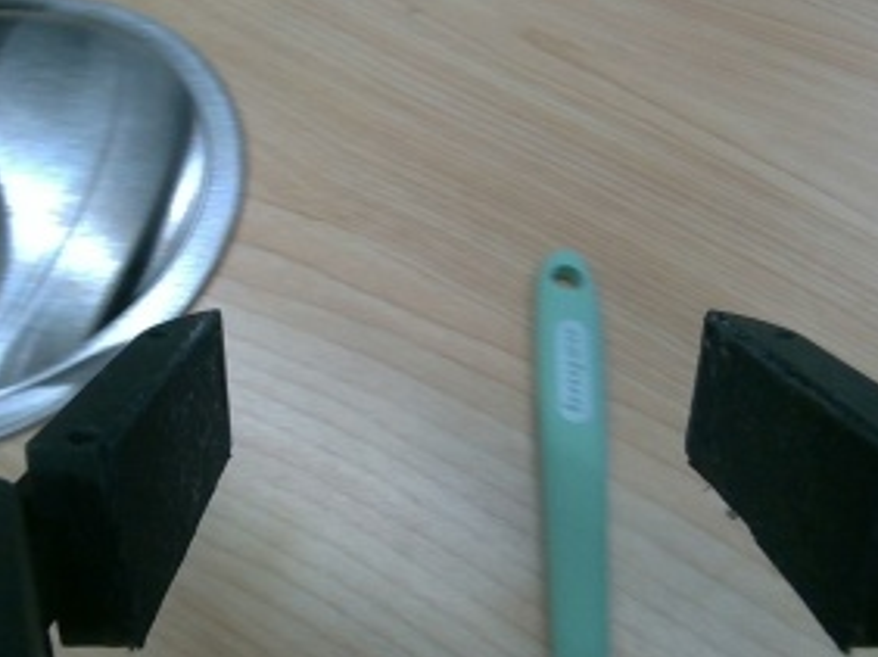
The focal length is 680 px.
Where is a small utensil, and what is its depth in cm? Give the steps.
Position in the image: (574, 449)
Endpoints: (537, 466), (608, 464)
Span in pixels = √((608 − 537)² + (466 − 464)²) = 71 px
True span ≈ 1.5 cm
Depth = focal length × true span ÷ span in pixels = 680 × 1.5 ÷ 71 = 14.4 cm
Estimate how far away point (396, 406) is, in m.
0.15
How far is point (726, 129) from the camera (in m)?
0.20
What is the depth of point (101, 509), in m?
0.07
